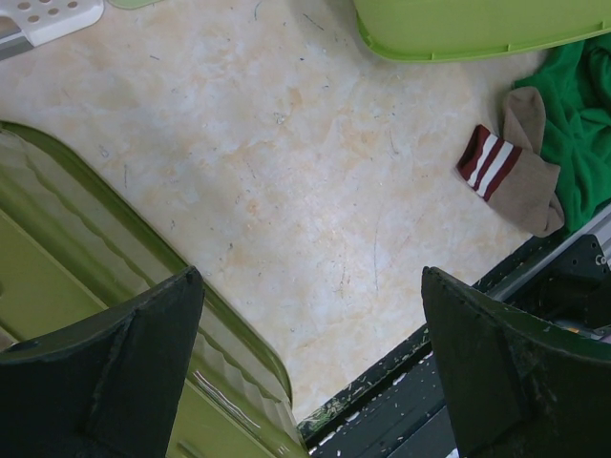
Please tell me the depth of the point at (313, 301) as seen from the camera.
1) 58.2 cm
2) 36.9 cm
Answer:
2) 36.9 cm
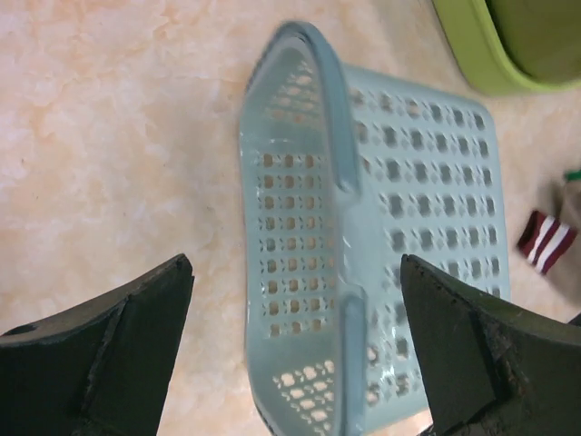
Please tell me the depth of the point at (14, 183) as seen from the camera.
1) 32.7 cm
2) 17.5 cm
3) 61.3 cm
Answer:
1) 32.7 cm
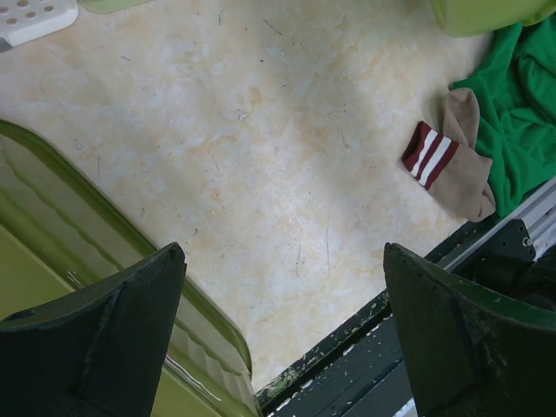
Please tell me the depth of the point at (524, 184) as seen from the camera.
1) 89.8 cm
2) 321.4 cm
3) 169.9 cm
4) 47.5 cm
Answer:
4) 47.5 cm
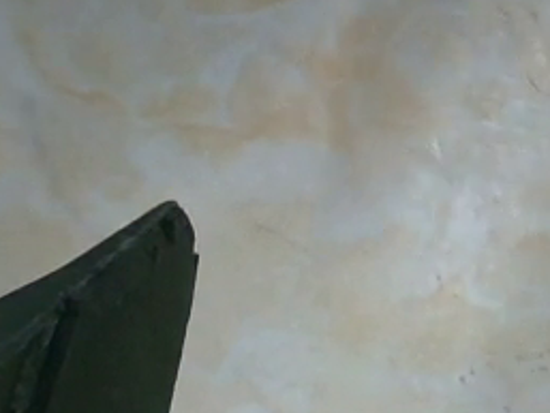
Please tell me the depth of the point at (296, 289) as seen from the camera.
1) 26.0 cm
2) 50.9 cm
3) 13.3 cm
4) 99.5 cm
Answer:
1) 26.0 cm
